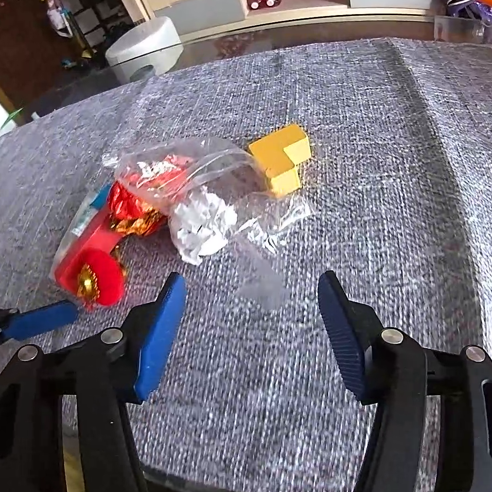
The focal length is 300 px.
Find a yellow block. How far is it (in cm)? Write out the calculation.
Location: (284, 161)
Endpoints: (272, 131), (300, 188)
Size in pixels = √((300 - 272)² + (188 - 131)²) = 64 px
Actual size ≈ 4.4 cm
Depth = focal length · actual size / size in pixels = 300 · 4.4 / 64 = 20.6 cm
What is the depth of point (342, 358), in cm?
8.3
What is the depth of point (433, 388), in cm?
5.9
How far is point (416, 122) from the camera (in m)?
0.202
